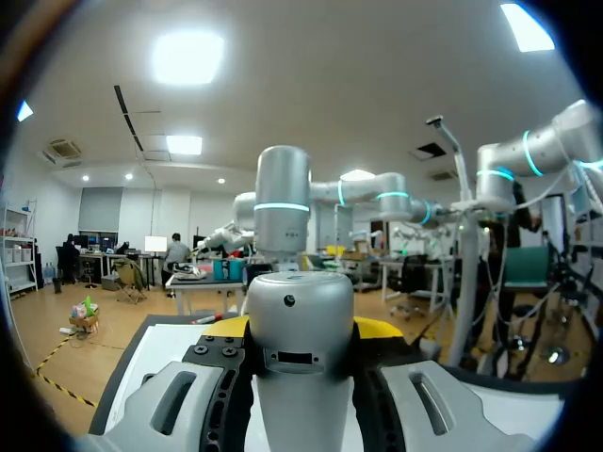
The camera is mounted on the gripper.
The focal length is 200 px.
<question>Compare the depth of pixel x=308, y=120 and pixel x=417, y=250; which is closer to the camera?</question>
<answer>pixel x=308, y=120</answer>
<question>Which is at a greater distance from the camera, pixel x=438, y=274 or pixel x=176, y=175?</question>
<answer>pixel x=176, y=175</answer>
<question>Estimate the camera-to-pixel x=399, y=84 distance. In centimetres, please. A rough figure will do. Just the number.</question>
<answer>146</answer>
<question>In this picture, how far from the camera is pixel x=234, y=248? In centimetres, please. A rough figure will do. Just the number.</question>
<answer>167</answer>
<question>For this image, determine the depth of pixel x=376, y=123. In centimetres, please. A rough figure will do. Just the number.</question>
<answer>228</answer>
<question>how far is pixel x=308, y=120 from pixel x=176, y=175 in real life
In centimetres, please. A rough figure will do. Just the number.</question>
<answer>313</answer>
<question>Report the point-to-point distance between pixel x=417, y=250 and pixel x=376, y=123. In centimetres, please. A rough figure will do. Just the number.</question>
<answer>244</answer>
